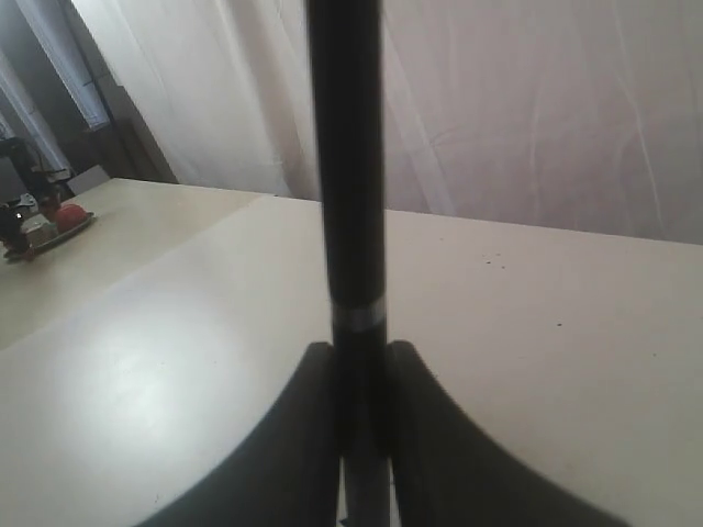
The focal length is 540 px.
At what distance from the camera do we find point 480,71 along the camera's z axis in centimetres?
68.7

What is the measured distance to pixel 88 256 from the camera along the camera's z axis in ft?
4.463

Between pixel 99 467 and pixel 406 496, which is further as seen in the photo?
pixel 99 467

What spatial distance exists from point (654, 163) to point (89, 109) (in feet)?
8.922

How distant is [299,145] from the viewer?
3.852 ft

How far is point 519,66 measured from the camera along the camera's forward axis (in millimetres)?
638

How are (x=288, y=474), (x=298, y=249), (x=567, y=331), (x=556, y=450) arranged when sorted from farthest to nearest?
1. (x=298, y=249)
2. (x=567, y=331)
3. (x=556, y=450)
4. (x=288, y=474)

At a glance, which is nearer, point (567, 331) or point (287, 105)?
point (567, 331)

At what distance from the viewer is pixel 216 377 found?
593 millimetres

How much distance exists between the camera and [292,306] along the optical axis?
0.678 meters

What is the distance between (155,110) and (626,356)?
1847mm

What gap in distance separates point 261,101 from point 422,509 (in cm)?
121.3

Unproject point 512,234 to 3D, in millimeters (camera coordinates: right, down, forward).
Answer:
(189, -7, 633)

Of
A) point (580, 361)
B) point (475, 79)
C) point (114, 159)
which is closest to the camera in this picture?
point (580, 361)

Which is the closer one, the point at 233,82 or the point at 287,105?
the point at 287,105

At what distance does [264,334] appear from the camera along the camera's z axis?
2.103 feet

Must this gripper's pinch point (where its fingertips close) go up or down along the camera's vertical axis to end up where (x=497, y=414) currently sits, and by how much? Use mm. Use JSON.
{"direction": "down", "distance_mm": 94}

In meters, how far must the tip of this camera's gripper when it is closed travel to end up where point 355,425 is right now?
0.018

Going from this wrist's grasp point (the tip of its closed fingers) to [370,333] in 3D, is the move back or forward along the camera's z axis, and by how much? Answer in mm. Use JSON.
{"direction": "back", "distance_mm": 28}

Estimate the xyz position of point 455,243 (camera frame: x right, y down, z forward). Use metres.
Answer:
(0.129, 0.004, 0.669)

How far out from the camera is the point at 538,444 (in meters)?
0.361

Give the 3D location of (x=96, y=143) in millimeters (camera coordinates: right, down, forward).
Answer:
(-1304, -496, 2795)

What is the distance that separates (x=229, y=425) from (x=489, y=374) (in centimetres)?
24.3

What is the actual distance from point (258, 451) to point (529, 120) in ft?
2.154

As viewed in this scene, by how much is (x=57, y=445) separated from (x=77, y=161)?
2.685 m

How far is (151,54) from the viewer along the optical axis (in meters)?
1.649

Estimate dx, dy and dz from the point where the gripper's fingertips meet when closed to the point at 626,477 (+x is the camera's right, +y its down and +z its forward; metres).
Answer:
(0.159, 0.104, 0.198)
